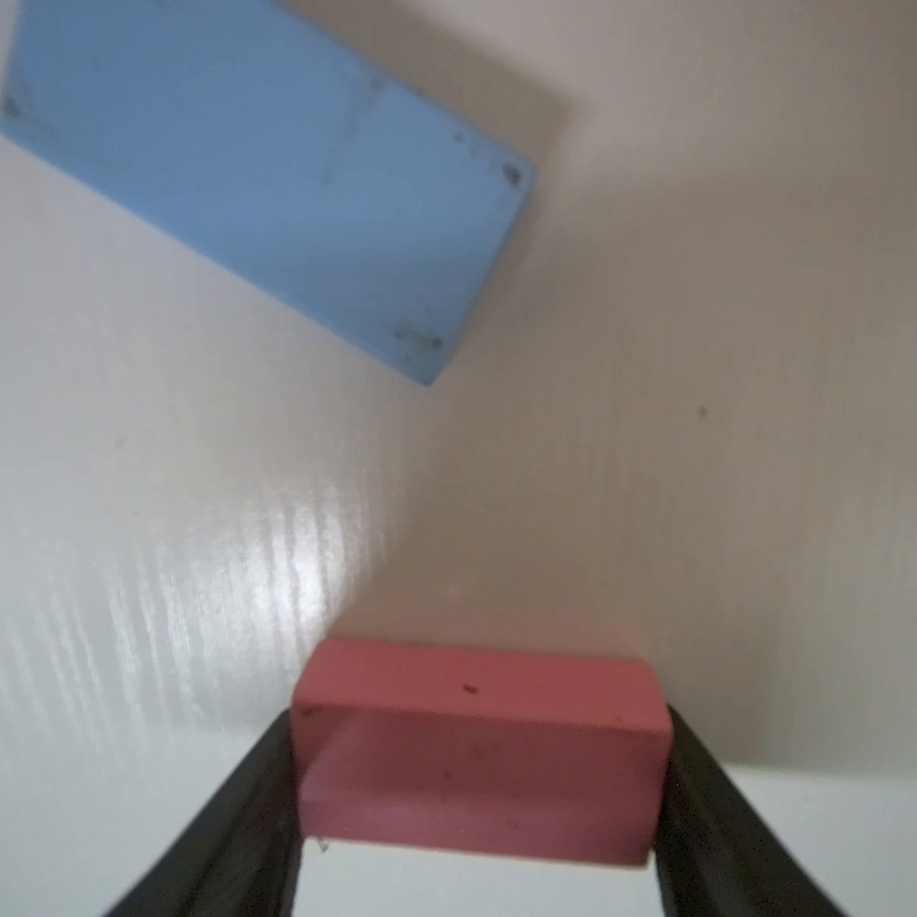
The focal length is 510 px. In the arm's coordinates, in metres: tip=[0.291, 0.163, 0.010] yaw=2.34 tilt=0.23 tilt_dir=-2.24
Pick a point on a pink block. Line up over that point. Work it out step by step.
Pink block: pixel (477, 682)
Going straight down, the gripper lands at: (470, 747)
Error right in the image ≈ 0.001 m
Error up in the image ≈ 0.020 m
Image right, in the arm's axes = (cos(yaw), sin(yaw)) = (cos(2.34), sin(2.34)) = (-0.696, 0.718)
Image up, in the arm's axes = (-sin(yaw), cos(yaw)) = (-0.718, -0.696)
Move = error right × image right + error up × image up = 0.001 × (-0.696, 0.718) + 0.020 × (-0.718, -0.696) = (-0.015, -0.013) m
Goal = tip + move = (0.291, 0.163) + (-0.015, -0.013) = (0.276, 0.150) m
Distance to move = √((-0.015)² + (-0.013)²) = 0.01985 m
Already lined up (within 0.02 m)? 0.01985 < 0.02, so yes
